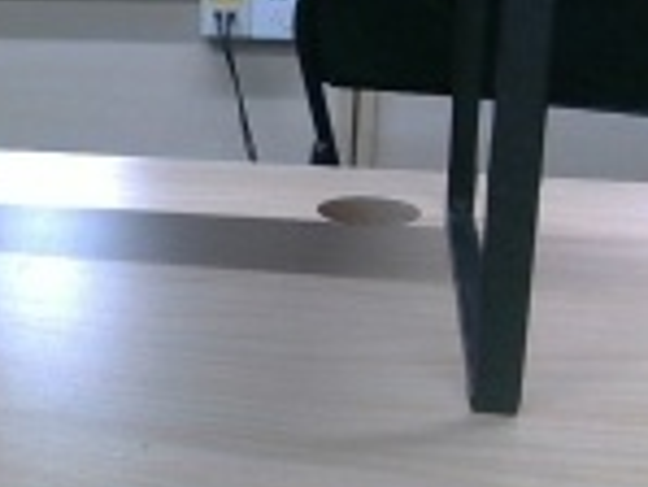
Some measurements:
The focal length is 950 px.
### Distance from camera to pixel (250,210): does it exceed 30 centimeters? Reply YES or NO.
YES

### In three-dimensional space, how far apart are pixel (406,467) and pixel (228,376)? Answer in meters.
0.071 meters

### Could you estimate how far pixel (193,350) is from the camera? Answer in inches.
12.6 inches

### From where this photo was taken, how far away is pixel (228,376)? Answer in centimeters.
30.3 centimeters

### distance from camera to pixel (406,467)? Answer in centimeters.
25.8 centimeters

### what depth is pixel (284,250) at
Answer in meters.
0.425 meters

